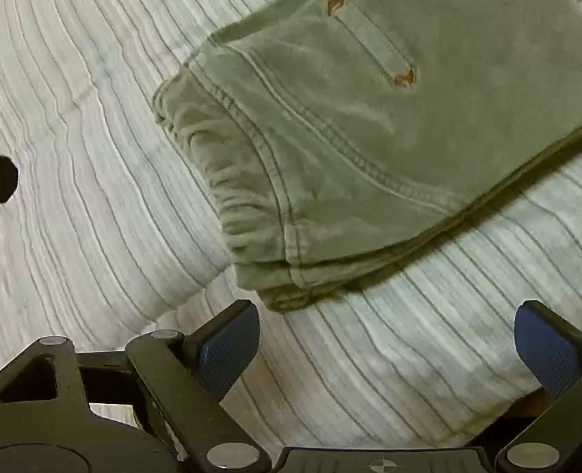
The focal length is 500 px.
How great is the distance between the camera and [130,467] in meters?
0.059

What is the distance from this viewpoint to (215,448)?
2.54 inches

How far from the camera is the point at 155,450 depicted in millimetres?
63

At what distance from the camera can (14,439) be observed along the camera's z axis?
61 mm

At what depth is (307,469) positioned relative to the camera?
2.34 inches

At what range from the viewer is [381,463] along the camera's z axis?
60 millimetres

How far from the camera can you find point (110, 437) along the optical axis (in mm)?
64

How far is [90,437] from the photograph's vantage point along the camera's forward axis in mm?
64
